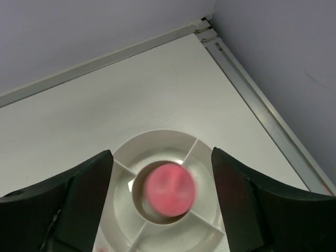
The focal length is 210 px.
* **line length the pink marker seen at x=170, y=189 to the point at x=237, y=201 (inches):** 2.8
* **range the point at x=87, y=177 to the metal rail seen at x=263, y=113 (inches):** 13.8
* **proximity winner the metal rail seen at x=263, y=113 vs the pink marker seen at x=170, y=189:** pink marker
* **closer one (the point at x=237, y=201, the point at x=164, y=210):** point at x=237, y=201
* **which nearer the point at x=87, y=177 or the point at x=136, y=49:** point at x=87, y=177
